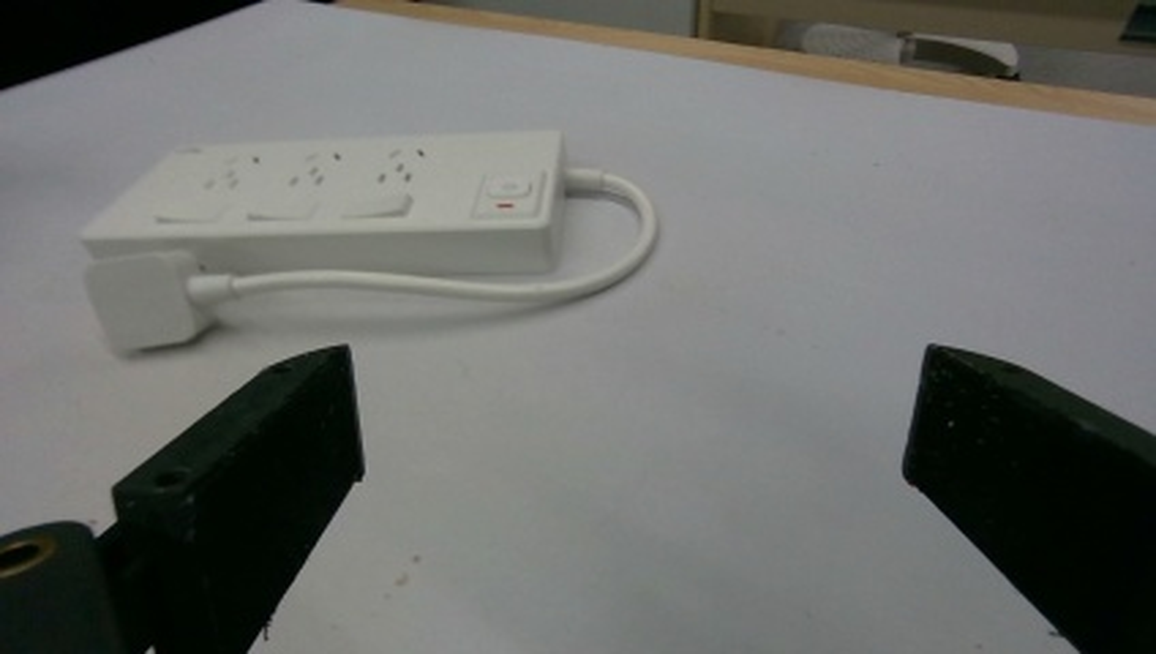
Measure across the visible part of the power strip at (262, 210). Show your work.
True span ≈ 21.2 cm
Endpoints: (98, 217), (559, 200)
Apparent span = √((559 - 98)² + (217 - 200)²) = 461 px
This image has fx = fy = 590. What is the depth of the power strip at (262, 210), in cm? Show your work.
Depth = focal length × true span / apparent span = 590 × 21.2 / 461 = 27.1 cm
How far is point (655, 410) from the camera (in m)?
0.199
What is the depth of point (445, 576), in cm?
16.2
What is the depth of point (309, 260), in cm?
25.7
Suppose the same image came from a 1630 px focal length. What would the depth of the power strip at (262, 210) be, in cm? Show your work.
Depth = focal length × true span / apparent span = 1630 × 21.2 / 461 = 75.0 cm
